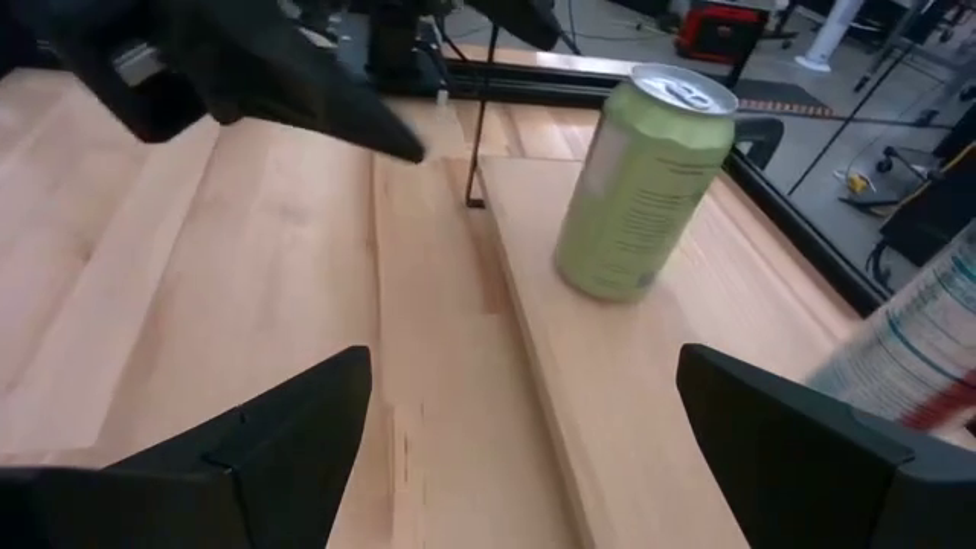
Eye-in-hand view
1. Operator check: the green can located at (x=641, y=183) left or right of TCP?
right
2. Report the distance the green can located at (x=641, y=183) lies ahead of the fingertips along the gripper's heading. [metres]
0.143 metres
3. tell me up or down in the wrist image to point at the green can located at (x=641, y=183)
up
